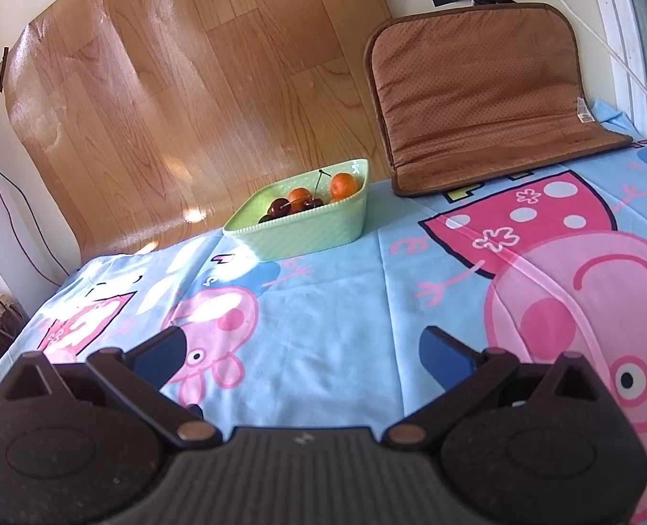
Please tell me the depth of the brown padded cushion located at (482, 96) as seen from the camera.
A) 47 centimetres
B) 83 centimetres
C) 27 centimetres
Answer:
A
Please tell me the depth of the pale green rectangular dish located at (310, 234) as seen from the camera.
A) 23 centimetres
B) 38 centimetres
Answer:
B
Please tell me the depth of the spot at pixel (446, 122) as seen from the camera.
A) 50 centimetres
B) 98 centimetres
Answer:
A
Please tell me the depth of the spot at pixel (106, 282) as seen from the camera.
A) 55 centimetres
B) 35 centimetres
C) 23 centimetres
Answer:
A
